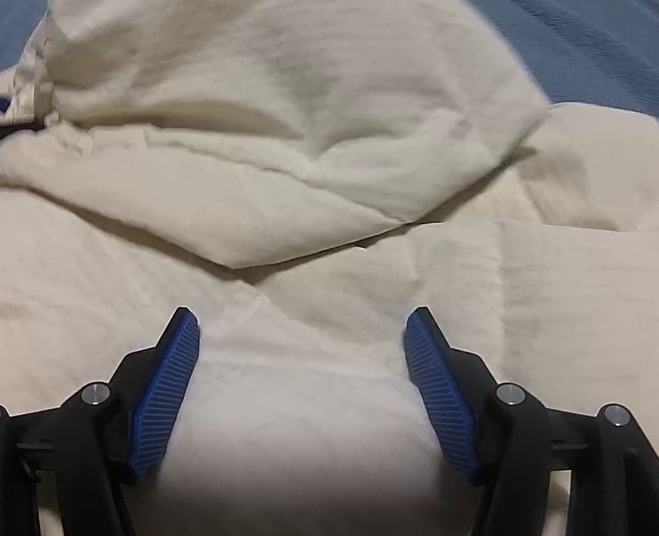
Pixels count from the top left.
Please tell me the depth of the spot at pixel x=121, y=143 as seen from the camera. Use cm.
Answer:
15 centimeters
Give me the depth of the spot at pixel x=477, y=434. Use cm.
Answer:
7 centimeters
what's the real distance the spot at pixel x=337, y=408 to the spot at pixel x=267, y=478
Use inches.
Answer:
1 inch
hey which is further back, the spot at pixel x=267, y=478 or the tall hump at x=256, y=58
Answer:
the tall hump at x=256, y=58
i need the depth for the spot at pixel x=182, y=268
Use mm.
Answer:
127 millimeters
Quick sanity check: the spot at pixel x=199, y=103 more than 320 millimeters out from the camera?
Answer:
no
